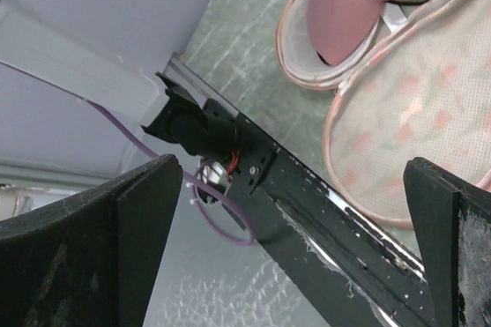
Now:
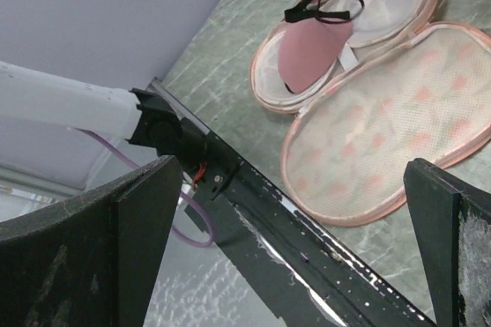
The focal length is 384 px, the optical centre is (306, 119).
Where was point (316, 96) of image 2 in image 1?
[359, 67]
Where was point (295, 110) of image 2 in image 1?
[334, 86]
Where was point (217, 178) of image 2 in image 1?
[252, 169]
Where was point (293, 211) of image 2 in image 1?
[343, 208]
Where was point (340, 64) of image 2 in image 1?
[385, 25]
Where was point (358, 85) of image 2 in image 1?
[410, 49]
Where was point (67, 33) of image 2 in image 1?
[69, 18]
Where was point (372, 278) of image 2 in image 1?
hidden
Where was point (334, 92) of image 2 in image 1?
[380, 60]
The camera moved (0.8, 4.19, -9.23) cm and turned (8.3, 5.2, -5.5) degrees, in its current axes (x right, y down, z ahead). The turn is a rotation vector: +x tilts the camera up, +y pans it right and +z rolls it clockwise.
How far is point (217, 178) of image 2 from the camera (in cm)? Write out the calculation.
Match in image 1: (252, 169)
Lens distortion: small
Corrected for the turn = (252, 169) rotated by (-8.3, -5.2, 5.5) degrees = (206, 221)
Shift in y = 221 − 178 = 43 px
Pixels from centre = 221 − 119 = 102 px
Depth = (focal length × move down − pixels from centre × move ahead) ÷ shift = (384 × 4.19 − 102 × (-9.23)) ÷ 43 = (1608.96 − (-941.46)) ÷ 43 = 2550.42 ÷ 43 = 59.3 cm
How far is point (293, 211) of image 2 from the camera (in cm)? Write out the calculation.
Match in image 1: (343, 208)
Lens distortion: small
Corrected for the turn = (343, 208) rotated by (-8.3, -5.2, 5.5) degrees = (297, 270)
Shift in y = 270 − 211 = 59 px
Pixels from centre = 270 − 119 = 151 px
Depth = (focal length × move down − pixels from centre × move ahead) ÷ shift = (384 × 4.19 − 151 × (-9.23)) ÷ 59 = (1608.96 − (-1393.73)) ÷ 59 = 3002.69 ÷ 59 = 50.9 cm
